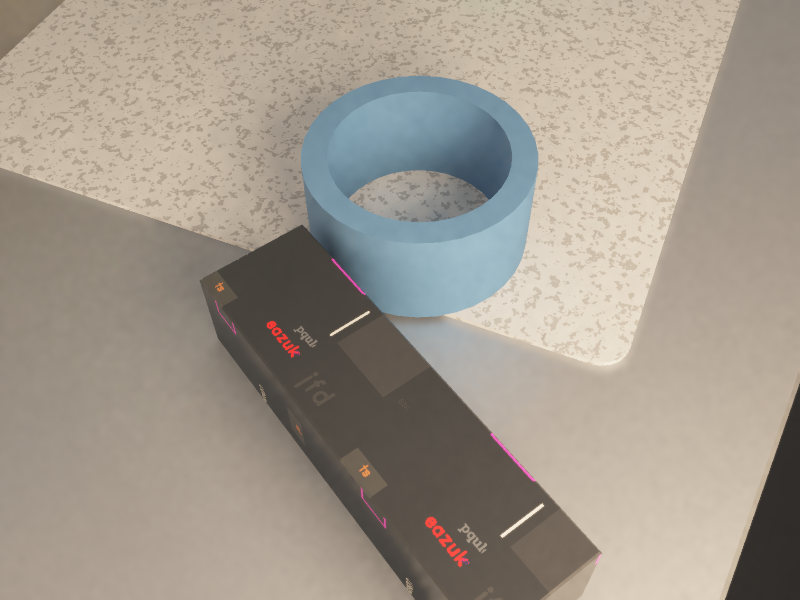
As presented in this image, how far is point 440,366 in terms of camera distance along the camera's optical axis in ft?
1.171

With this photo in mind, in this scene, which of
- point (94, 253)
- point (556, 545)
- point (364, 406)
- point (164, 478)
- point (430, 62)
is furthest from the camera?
point (430, 62)

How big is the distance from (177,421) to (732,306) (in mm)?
235

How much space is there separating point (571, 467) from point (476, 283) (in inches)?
3.26

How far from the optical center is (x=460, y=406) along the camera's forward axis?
29.9 cm

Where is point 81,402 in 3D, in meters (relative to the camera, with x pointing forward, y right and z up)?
(0.349, -0.127, -0.041)

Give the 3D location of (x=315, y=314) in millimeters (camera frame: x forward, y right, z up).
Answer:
(322, -31, -5)

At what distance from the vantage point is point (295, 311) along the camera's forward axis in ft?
1.060

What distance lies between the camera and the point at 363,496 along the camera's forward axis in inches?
11.23

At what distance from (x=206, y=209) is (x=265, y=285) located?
0.306 feet

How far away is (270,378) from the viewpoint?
315 millimetres

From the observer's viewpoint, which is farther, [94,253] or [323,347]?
[94,253]

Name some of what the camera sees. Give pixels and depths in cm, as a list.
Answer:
- box (392,433): 29.3 cm

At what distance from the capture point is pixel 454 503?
278 millimetres

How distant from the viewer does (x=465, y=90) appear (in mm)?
382

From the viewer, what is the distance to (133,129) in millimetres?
440

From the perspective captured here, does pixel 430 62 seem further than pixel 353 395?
Yes

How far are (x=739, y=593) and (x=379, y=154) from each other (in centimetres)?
90.3
